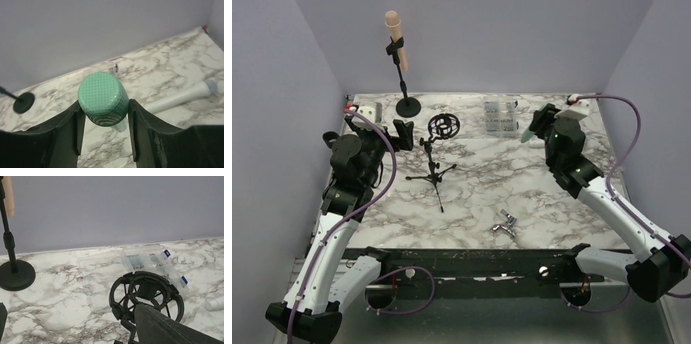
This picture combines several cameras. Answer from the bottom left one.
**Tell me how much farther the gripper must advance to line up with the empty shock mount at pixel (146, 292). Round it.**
4 inches

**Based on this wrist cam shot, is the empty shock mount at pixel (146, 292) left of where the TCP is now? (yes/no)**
no

